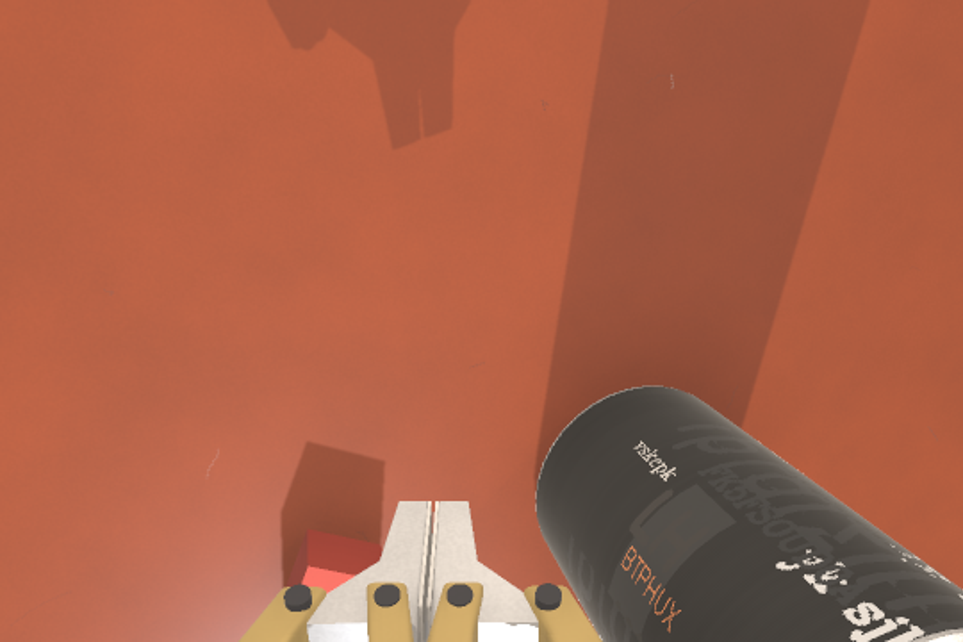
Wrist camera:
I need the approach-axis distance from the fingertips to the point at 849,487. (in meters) 0.082 m in the pointing direction.
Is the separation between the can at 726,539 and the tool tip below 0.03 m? Nope
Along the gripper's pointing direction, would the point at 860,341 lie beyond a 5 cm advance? Yep
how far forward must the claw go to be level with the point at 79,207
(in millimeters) 55 mm ahead.
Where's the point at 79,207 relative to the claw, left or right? My answer: left.
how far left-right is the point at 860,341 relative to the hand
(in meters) Roughly 0.132 m to the right for the point at 860,341.
